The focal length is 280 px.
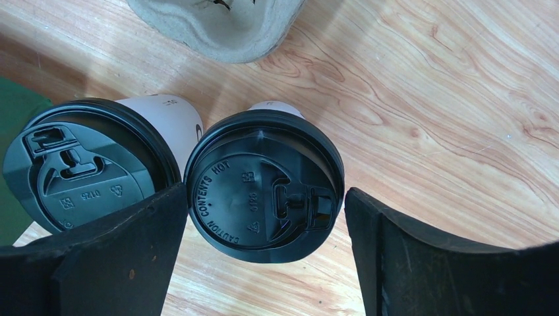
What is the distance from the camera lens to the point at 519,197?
27.2 cm

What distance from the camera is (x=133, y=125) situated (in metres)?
0.143

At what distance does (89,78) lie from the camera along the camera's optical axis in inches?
9.65

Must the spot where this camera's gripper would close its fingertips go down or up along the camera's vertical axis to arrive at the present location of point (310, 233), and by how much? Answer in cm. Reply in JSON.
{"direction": "down", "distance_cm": 2.1}

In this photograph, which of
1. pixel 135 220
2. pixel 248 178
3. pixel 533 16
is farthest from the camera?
pixel 533 16

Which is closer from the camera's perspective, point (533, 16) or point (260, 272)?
point (533, 16)

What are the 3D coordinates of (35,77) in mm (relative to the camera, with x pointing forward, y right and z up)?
(246, -212, 70)

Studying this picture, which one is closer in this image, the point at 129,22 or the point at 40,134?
the point at 40,134

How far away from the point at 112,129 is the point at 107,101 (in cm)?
1.9

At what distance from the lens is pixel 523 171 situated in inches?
10.31

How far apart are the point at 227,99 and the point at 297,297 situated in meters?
0.240

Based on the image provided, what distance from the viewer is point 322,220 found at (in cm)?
14.0

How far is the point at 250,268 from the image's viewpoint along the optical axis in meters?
0.317

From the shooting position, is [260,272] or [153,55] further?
[260,272]

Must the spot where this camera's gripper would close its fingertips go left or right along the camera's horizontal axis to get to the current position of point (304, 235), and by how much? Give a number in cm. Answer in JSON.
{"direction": "right", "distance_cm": 2.0}

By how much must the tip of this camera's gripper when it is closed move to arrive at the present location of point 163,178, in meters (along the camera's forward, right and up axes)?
(0.002, -0.055, 0.006)

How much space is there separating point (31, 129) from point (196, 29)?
0.096m

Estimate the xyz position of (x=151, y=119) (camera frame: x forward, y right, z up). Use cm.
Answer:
(15.9, -7.1, 2.1)

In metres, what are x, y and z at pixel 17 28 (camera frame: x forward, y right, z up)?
(0.232, -0.214, 0.106)

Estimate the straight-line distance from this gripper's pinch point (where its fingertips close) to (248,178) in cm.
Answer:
1.9

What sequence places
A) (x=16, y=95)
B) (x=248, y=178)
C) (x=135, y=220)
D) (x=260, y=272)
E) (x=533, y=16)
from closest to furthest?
(x=135, y=220)
(x=248, y=178)
(x=533, y=16)
(x=16, y=95)
(x=260, y=272)

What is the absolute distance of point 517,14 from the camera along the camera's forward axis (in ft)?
0.704

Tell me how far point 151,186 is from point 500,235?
1.096 feet

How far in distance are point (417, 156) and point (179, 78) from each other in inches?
8.84

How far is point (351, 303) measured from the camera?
0.331 metres

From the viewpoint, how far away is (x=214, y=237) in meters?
0.147
